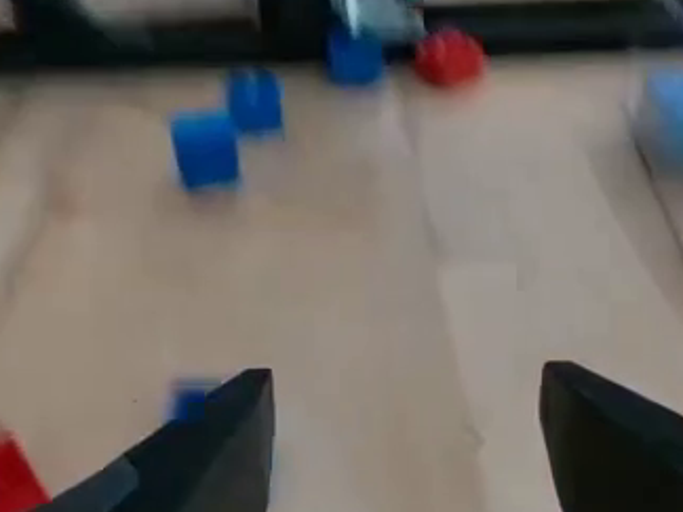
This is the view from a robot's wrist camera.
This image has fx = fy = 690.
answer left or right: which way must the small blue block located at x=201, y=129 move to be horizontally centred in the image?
right
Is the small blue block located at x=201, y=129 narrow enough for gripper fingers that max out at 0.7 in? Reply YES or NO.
NO
